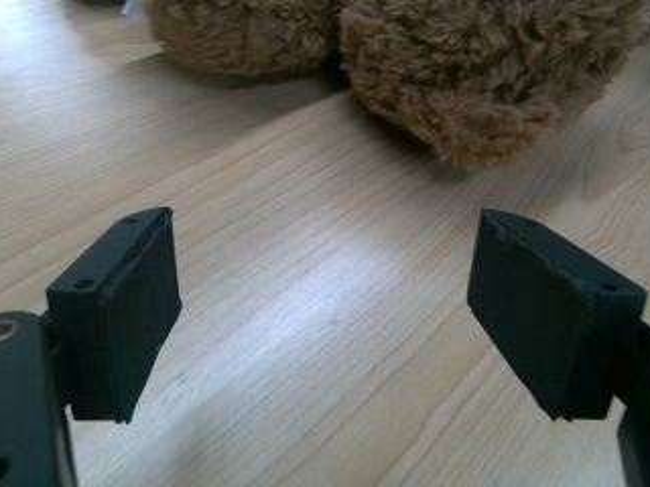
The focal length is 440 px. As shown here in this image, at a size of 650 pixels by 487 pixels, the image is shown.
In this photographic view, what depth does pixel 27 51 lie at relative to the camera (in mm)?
225

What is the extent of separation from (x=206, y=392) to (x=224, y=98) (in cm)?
15.3

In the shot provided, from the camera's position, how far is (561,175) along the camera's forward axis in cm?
23.6

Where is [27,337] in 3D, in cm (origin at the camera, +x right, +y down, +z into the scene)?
(-4.7, 1.5, 6.6)

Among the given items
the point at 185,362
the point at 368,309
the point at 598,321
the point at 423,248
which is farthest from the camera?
the point at 423,248

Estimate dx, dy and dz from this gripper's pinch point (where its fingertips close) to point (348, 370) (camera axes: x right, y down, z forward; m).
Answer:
(0.006, 0.036, 0.039)

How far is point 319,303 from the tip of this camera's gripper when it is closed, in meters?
0.054

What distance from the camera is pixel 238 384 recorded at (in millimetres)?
143

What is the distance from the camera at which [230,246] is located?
174 millimetres

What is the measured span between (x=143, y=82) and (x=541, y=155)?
0.215 meters

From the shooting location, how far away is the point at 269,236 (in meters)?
0.180

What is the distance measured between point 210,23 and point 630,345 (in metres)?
0.189

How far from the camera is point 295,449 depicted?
13.4 cm

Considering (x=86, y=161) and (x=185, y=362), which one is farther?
(x=86, y=161)

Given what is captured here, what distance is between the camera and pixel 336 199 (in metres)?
0.199

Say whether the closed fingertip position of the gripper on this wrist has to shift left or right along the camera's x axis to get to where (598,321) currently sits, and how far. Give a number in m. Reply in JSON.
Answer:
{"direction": "right", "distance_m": 0.042}

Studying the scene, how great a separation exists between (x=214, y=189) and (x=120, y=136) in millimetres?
54

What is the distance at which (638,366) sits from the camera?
72 millimetres

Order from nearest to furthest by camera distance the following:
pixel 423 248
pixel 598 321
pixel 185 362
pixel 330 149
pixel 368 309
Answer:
1. pixel 598 321
2. pixel 185 362
3. pixel 368 309
4. pixel 423 248
5. pixel 330 149

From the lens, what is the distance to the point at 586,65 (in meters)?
0.175

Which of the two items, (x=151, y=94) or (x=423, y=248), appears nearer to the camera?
(x=423, y=248)

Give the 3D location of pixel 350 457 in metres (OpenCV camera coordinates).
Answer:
(0.008, 0.066, 0.136)

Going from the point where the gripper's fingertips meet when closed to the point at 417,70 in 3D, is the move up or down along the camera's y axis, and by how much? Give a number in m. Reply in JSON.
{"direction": "up", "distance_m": 0.078}

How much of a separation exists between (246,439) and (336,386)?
34 millimetres

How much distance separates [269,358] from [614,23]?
17.3 centimetres

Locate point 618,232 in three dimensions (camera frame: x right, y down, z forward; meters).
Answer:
(0.139, -0.005, 0.217)

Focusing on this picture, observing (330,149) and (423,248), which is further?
(330,149)
